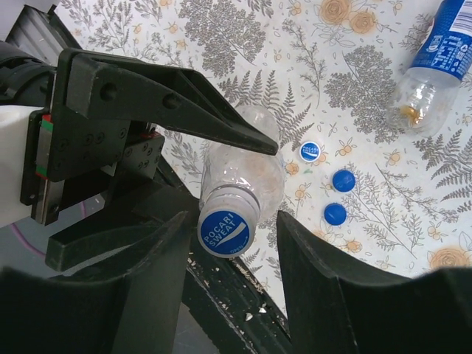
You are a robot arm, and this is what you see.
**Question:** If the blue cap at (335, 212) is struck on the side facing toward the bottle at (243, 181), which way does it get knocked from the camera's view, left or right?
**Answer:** right

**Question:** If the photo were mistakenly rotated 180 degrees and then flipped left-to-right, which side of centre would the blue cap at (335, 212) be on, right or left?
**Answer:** right

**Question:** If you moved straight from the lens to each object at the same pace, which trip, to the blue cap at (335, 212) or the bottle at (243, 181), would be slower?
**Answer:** the blue cap

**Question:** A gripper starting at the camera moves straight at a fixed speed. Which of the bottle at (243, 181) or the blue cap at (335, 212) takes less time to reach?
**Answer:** the bottle

